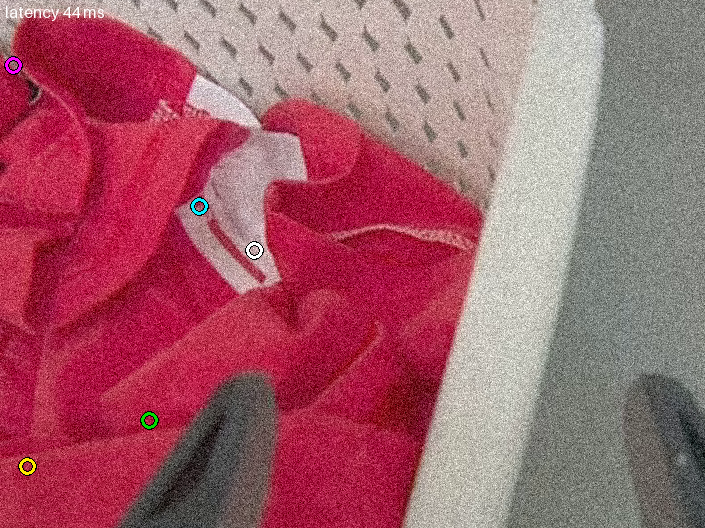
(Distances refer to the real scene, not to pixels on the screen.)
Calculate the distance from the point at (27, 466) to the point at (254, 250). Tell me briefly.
The distance is about 0.072 meters.

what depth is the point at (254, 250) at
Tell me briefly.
Around 0.224 meters.

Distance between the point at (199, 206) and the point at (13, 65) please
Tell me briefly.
It's about 0.079 meters.

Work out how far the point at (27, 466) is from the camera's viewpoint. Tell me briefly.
It's 0.209 meters away.

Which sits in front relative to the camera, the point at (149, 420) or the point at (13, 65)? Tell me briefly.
The point at (149, 420) is closest.

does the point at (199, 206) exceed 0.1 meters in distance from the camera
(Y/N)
Y.

